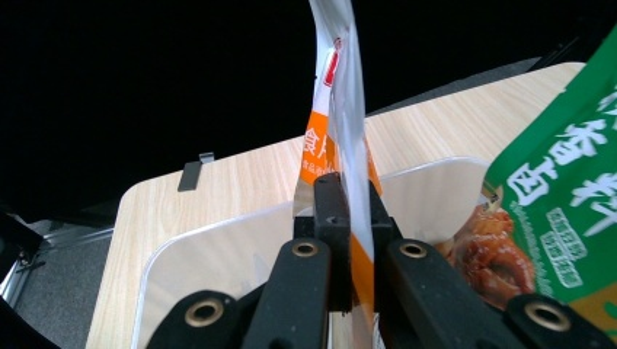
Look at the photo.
the depth at the green packet at [575, 189] (cm)?
Answer: approx. 14.3cm
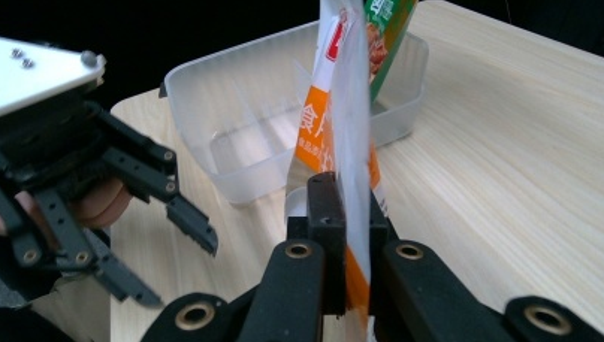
the depth at the point at [346, 163] (cm)?
Answer: approx. 7.8cm
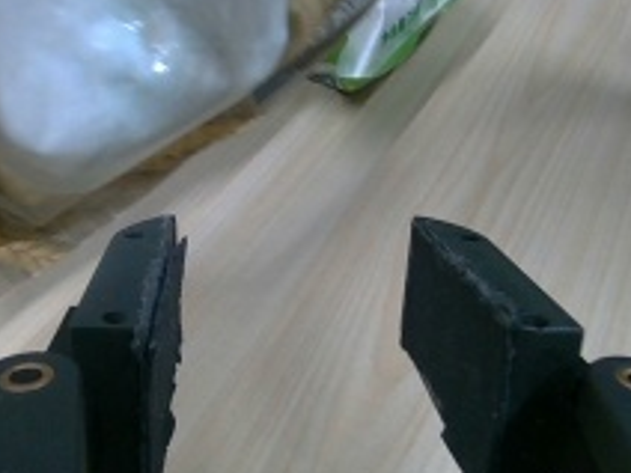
the depth at the bag at [114, 19] (cm)?
Answer: approx. 12.4cm
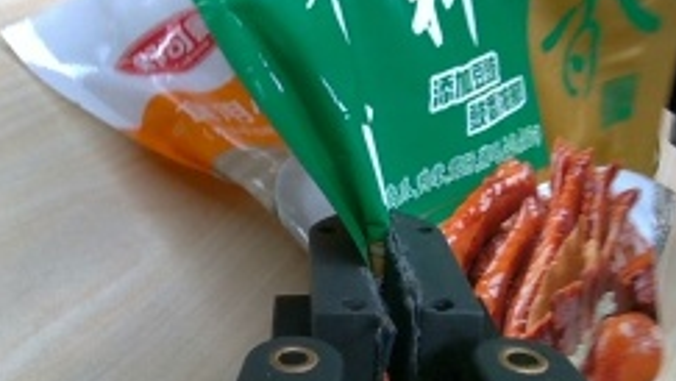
the depth at the packet at [187, 87] (cm)?
Answer: approx. 20.7cm
